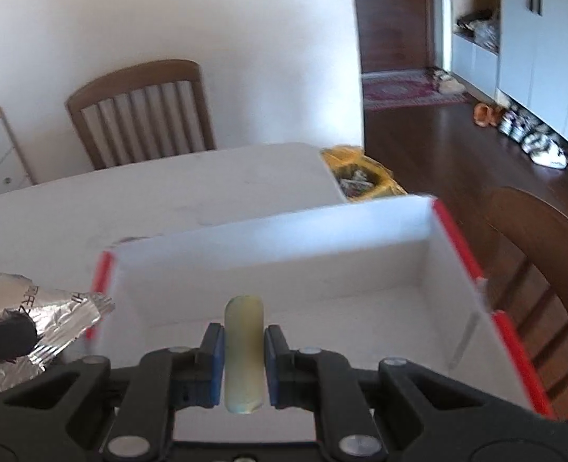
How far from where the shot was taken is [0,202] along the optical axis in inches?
24.37

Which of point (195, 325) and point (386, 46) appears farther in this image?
point (386, 46)

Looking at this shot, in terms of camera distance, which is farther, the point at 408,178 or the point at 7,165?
the point at 408,178

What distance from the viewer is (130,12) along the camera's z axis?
1.02 metres

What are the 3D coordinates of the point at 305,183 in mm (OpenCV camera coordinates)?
(29, -64, 530)

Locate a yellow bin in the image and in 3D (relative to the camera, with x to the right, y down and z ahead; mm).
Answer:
(359, 177), at (269, -189, 1364)

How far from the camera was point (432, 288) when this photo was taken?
1.082 feet

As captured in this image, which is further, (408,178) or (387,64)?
(387,64)

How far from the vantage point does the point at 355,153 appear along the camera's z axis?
1.39 meters

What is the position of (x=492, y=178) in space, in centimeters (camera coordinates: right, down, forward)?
(105.1, -26.4, 176.0)

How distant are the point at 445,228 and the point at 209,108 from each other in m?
1.14

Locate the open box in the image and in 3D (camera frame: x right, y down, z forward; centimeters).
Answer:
(307, 251), at (2.0, 1.7, 33.0)

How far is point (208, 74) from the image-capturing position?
119.7cm

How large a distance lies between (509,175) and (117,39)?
185.6cm

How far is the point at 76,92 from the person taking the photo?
1.05 meters

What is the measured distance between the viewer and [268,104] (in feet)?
4.24

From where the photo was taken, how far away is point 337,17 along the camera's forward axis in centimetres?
112.4

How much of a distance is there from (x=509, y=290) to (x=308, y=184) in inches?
12.62

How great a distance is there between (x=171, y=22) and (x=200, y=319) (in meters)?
1.05
